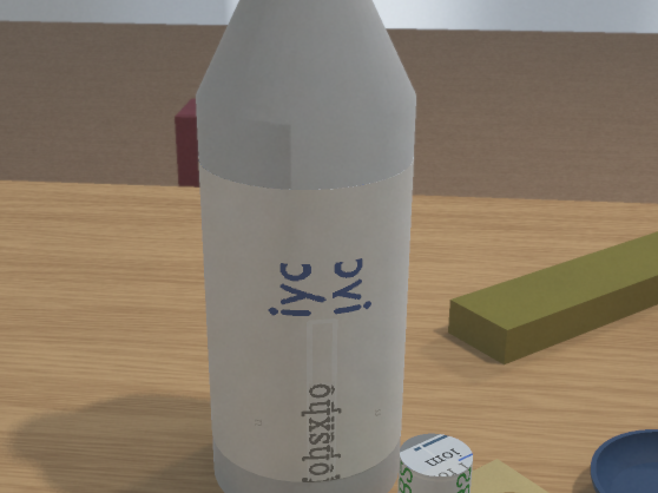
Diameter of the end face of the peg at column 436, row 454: 1.9 cm
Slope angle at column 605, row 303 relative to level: 90 degrees
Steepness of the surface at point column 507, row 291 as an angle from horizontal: 0 degrees
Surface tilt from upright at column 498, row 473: 90 degrees
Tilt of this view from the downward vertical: 67 degrees
